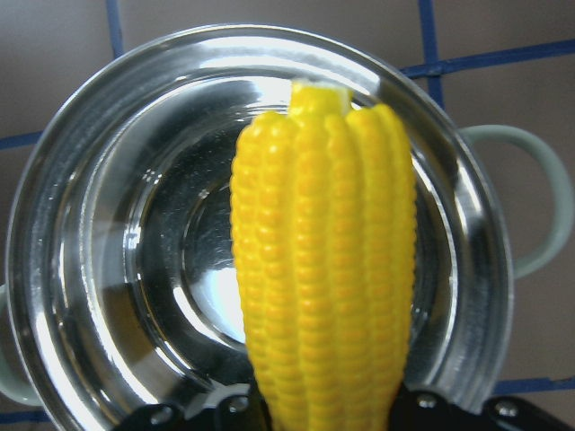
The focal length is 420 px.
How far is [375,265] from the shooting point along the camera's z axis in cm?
11.6

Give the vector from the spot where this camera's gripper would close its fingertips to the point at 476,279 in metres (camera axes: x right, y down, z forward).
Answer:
(0.073, -0.029, 0.029)

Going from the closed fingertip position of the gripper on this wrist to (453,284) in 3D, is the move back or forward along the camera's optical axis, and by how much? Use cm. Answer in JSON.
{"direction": "forward", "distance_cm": 3.9}

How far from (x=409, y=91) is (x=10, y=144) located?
0.331m

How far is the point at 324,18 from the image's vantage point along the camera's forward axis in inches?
12.27

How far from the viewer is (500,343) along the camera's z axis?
17.8cm

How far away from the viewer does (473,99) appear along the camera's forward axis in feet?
0.985

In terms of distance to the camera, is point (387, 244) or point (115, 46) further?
point (115, 46)

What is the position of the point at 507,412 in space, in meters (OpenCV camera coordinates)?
(0.056, 0.050, 0.106)

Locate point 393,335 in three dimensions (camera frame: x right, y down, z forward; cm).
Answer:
(3.1, 3.5, 12.3)

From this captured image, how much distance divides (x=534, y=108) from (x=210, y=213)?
9.46 inches

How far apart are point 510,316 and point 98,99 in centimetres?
21.8

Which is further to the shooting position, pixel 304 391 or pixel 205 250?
pixel 205 250

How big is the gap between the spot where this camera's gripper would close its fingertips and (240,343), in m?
0.140

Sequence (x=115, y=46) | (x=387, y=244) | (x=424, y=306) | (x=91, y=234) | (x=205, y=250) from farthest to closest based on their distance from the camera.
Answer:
(x=115, y=46) > (x=205, y=250) > (x=91, y=234) > (x=424, y=306) > (x=387, y=244)

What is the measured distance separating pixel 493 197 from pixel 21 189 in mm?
222

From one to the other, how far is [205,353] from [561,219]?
0.221m

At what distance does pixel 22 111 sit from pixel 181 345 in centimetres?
24.1

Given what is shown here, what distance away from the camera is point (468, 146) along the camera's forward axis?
0.181 m

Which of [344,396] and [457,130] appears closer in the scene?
[344,396]

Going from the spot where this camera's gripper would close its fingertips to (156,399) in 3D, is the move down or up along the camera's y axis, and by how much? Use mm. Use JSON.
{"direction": "down", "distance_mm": 47}

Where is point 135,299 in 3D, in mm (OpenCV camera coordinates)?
(-97, 52, 265)

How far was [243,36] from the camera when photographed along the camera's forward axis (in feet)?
0.638

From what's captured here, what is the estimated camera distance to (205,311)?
291 millimetres

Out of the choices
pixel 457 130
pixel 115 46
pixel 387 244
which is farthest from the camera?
pixel 115 46

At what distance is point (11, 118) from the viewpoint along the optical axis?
348 millimetres

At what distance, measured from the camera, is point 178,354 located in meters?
0.272
